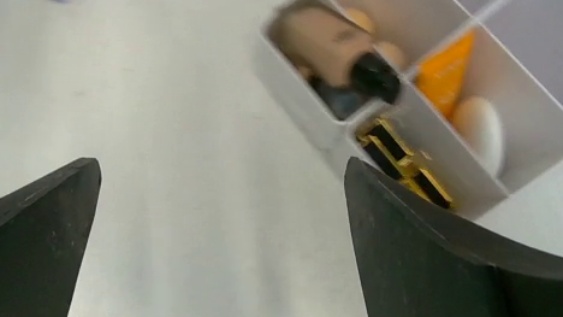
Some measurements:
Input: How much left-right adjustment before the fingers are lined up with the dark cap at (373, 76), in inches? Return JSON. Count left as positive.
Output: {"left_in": -3.4}
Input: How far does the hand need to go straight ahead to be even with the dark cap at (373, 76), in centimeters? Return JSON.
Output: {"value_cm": 12.2}
